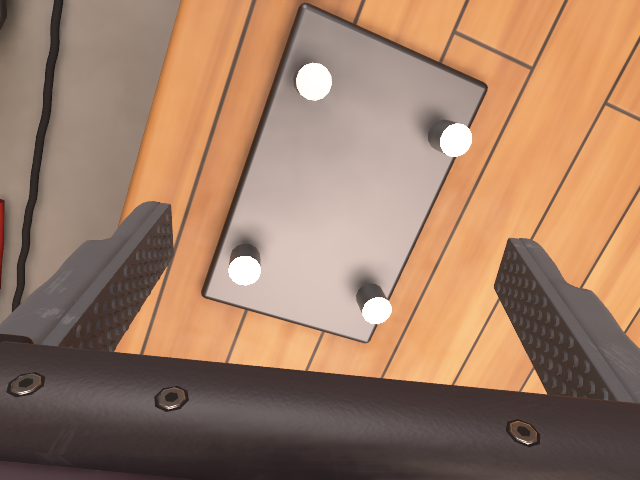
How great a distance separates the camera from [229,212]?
1.037 ft

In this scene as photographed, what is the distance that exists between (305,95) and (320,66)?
1.7 cm

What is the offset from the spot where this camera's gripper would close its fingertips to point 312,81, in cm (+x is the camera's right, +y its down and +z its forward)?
(-1.0, -9.0, 10.5)

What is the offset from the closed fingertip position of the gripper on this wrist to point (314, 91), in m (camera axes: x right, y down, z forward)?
(-0.009, -0.085, 0.107)

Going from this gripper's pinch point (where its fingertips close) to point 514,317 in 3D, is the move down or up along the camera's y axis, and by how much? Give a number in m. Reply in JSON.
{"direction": "down", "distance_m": 0.021}

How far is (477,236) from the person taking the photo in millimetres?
352

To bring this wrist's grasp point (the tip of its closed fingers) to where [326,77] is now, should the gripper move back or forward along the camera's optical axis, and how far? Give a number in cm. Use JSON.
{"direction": "forward", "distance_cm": 10.6}

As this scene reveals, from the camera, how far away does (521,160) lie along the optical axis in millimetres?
337

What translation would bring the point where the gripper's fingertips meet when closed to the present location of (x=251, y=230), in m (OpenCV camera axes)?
(-0.051, -0.008, 0.156)

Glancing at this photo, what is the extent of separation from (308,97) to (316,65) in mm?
17

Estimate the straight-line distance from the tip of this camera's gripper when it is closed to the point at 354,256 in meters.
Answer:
0.173

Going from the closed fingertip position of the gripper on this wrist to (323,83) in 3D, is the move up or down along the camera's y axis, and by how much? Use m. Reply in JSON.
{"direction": "up", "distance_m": 0.089}

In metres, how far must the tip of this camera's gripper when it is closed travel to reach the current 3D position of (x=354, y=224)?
0.165

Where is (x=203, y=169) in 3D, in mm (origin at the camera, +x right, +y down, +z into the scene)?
(-75, -45, 312)

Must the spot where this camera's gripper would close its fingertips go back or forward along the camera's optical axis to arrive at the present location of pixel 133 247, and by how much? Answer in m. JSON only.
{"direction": "back", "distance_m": 0.033}

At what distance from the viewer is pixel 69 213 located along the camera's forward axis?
1077 millimetres

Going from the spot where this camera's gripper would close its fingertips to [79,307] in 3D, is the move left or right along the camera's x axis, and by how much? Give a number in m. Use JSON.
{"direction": "left", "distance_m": 0.058}

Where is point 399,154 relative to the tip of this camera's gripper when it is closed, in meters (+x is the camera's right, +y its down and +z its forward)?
(0.046, -0.058, 0.151)

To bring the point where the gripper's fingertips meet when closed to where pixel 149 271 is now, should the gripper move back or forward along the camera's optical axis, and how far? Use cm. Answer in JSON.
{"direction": "back", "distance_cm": 2.0}

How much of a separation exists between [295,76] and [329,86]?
0.021m
